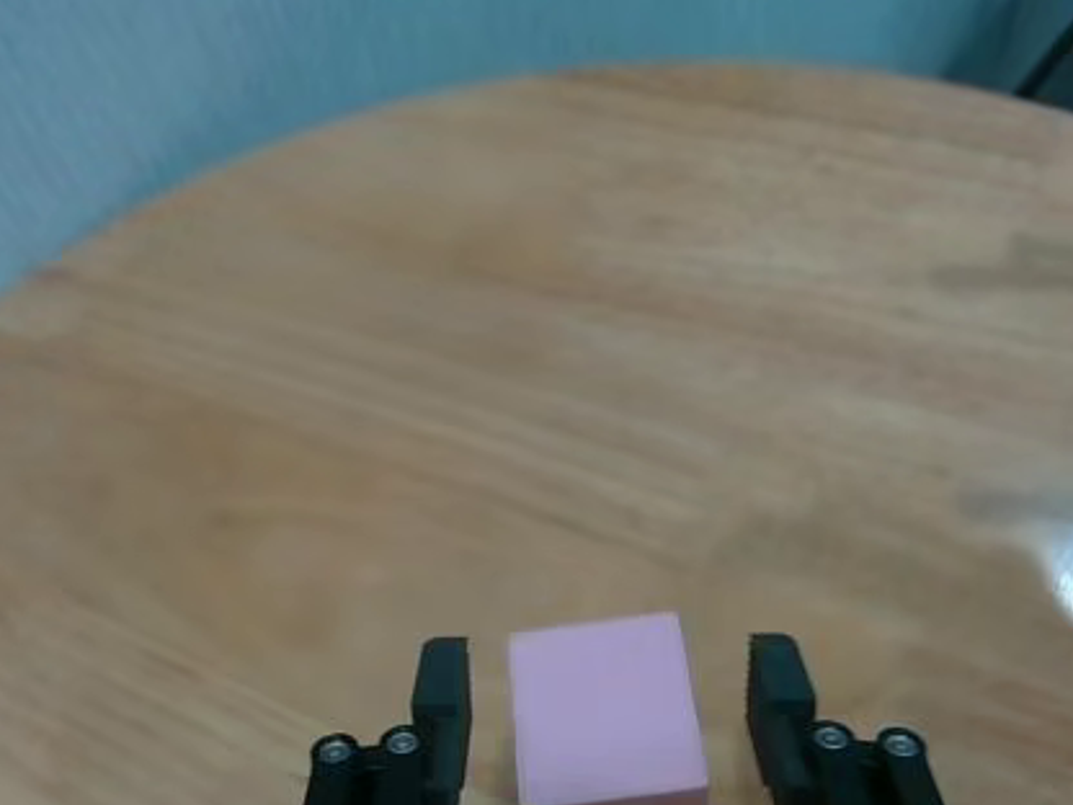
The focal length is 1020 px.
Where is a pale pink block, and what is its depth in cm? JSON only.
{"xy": [612, 759], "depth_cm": 15.9}
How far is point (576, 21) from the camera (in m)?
0.577
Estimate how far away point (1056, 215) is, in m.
0.336
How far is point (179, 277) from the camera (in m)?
0.372
